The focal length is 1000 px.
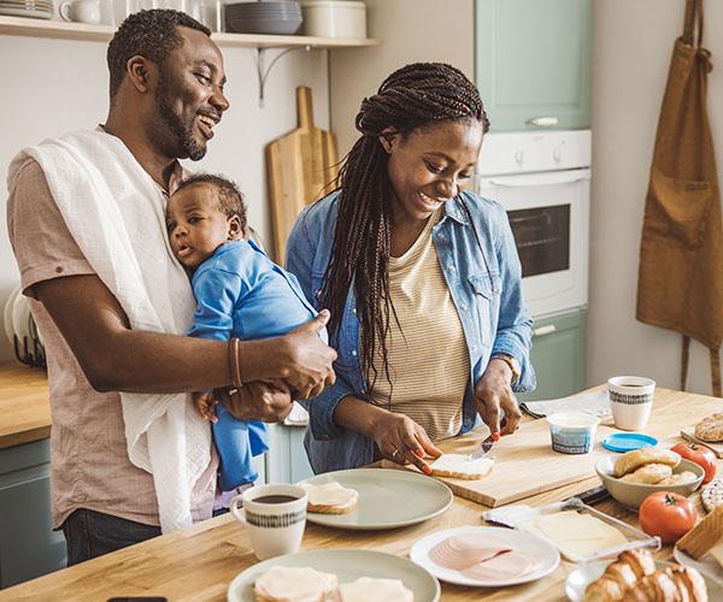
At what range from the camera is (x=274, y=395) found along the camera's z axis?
154 cm

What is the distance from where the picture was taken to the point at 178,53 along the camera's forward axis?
1604 millimetres

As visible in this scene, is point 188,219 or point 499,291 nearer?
point 188,219

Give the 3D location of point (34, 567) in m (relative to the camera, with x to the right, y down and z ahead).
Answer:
(-0.77, 0.63, 2.37)

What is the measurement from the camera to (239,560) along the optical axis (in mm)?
1354

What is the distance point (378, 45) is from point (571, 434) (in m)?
2.11

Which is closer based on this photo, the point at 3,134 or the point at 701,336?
the point at 3,134

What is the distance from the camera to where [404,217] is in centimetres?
195

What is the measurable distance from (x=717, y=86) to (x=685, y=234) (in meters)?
0.52

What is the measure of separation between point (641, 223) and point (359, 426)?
2285 millimetres

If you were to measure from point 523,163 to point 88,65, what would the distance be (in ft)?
4.85

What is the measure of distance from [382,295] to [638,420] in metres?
0.53

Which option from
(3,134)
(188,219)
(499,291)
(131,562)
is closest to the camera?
(131,562)

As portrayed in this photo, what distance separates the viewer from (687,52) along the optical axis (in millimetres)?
3473

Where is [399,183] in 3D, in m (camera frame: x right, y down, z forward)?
(0.07, -0.22, 1.87)

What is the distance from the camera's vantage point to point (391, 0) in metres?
3.47

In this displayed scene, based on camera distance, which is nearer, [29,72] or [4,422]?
[4,422]

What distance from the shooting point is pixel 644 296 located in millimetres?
3701

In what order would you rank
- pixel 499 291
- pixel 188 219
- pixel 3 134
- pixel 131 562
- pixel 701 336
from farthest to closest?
1. pixel 701 336
2. pixel 3 134
3. pixel 499 291
4. pixel 188 219
5. pixel 131 562

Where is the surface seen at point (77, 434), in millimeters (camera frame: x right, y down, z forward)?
(-439, 206, 1547)

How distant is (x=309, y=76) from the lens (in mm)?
3613

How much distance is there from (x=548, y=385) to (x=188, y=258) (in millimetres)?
2381

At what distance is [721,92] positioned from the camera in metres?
3.46
